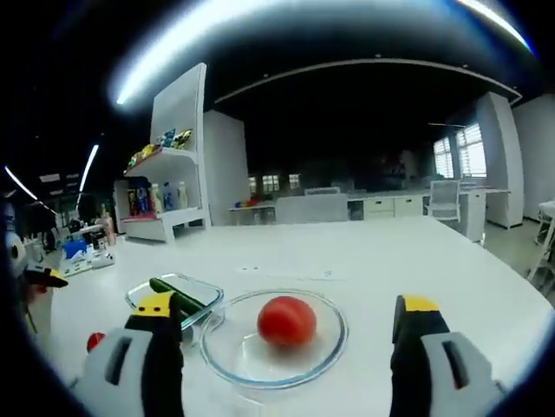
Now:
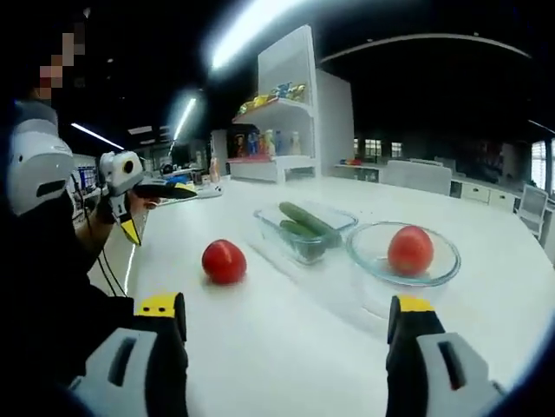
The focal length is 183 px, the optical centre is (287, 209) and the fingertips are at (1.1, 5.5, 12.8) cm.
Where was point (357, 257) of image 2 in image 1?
[212, 360]
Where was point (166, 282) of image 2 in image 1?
out of view
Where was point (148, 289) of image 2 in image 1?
out of view
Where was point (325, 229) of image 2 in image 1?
[195, 308]
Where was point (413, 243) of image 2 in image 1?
[283, 320]
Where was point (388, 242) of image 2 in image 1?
[256, 320]
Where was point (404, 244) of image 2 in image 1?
[273, 322]
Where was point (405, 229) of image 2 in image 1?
[272, 303]
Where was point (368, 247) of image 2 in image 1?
[240, 319]
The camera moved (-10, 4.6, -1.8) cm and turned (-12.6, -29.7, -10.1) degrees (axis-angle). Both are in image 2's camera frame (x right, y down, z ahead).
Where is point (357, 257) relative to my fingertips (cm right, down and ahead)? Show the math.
Same point in image 1: (212, 360)
Lens distortion: too large to triangulate
Depth by eye ≈ 19.2 cm
Right of the camera ≈ 8.0 cm
Down from the camera ≈ 5.5 cm
From the fingertips = (right, down, depth) − fingertips = (8.0, 5.5, 19.2) − (1.1, 5.5, 12.8) = (6.9, 0.0, 6.4) cm
Would closing now pinch that exact spot? no
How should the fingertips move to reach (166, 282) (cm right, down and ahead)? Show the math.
Same point in image 1: out of view, so can't triangulate
Depth by eye ≈ 23.6 cm
Right of the camera ≈ -20.0 cm
Down from the camera ≈ 12.1 cm
From the fingertips = (right, down, depth) − fingertips = (-20.0, 12.1, 23.6) − (1.1, 5.5, 12.8) = (-21.1, 6.6, 10.8) cm
Would closing now pinch that exact spot? no
